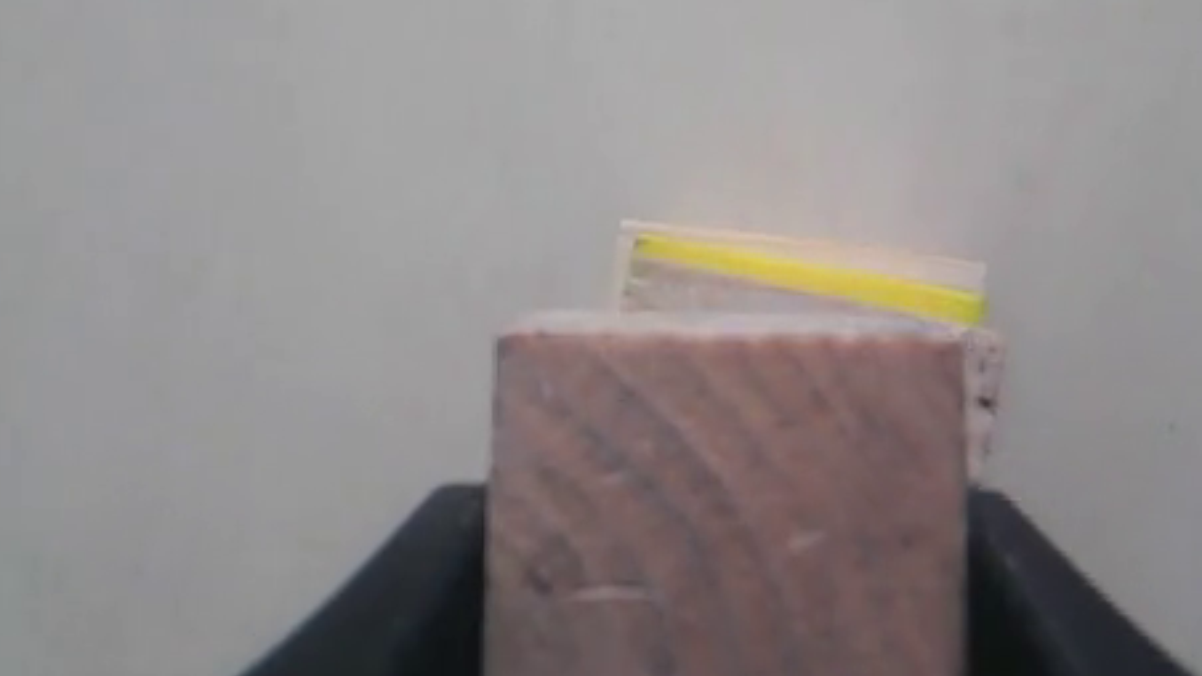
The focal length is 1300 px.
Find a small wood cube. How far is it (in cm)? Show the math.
Location: (727, 493)
Edge pixels: (487, 566), (960, 571)
Span in the image = sqrt((960 - 487)^2 + (571 - 566)^2) = 473 px
Physical span ≈ 3.8 cm
Depth = focal length * physical span / span in the image = 1300 * 3.8 / 473 = 10.4 cm
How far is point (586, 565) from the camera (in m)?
0.10
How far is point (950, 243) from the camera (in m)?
0.36
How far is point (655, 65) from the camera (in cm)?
36.8
